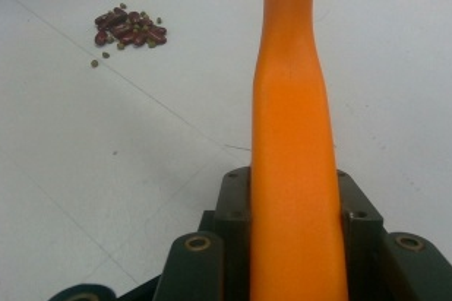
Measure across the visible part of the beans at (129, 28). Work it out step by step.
True size ≈ 5.4 cm
Opposite edges: (97, 28), (164, 28)
Apparent size = 164 - 97 = 67 px
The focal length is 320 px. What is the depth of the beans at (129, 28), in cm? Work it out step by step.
Depth = focal length · true size / apparent size = 320 · 5.4 / 67 = 25.8 cm
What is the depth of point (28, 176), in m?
0.19
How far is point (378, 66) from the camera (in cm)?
25.5
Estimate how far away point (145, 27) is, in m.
0.26
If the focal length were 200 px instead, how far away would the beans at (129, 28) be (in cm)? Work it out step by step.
Depth = focal length · true size / apparent size = 200 · 5.4 / 67 = 16.1 cm
